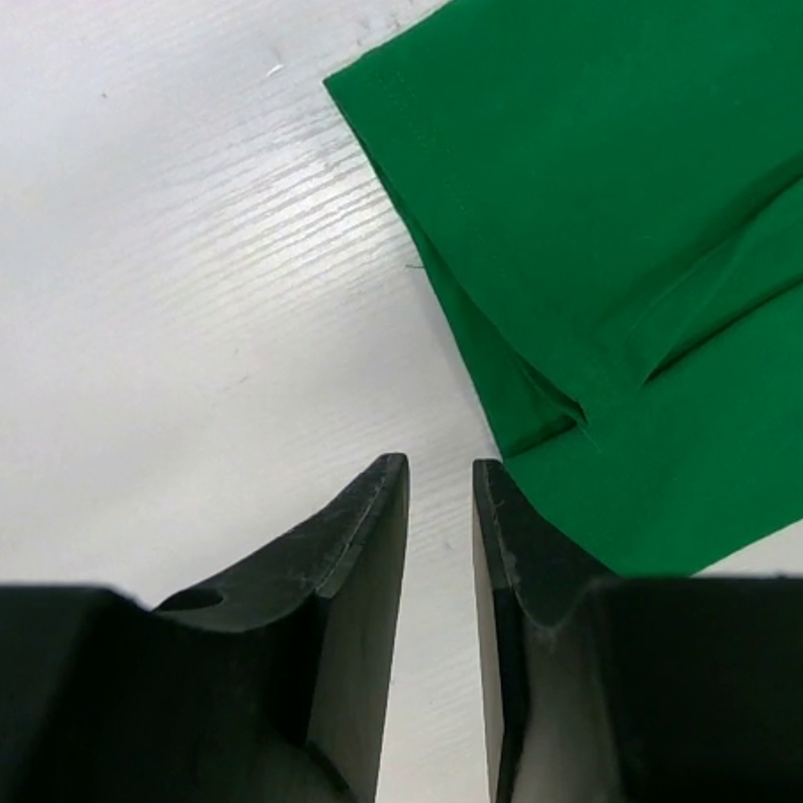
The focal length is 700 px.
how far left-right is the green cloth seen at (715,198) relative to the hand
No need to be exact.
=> 4 in to the right
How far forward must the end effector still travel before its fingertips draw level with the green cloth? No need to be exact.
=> 5 in
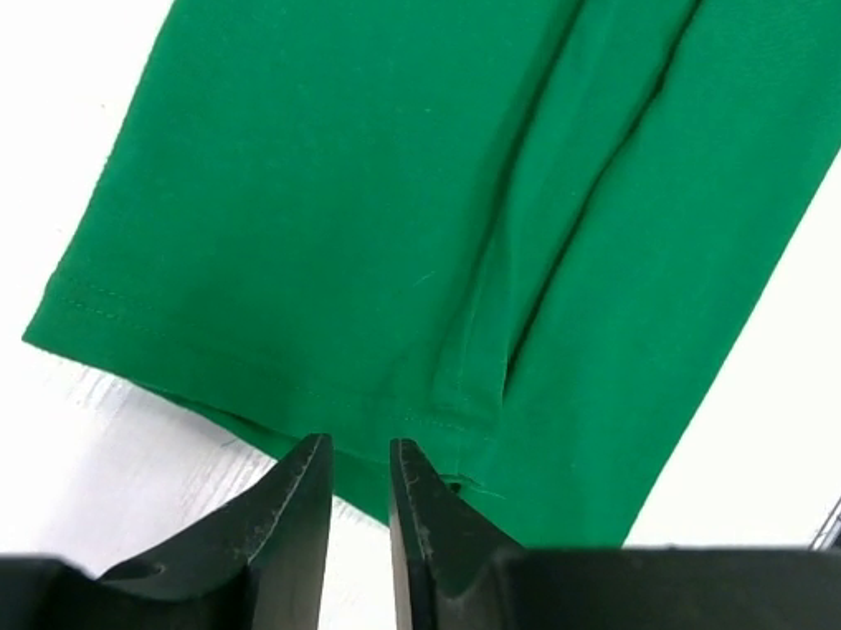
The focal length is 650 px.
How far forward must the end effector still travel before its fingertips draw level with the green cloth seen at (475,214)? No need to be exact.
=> 4 in
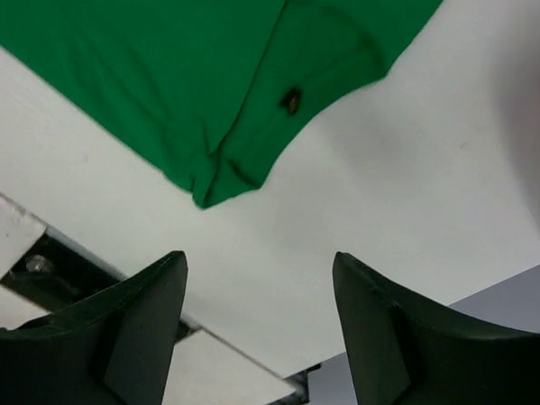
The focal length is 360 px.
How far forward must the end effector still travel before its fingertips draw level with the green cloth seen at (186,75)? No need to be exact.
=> 6 in
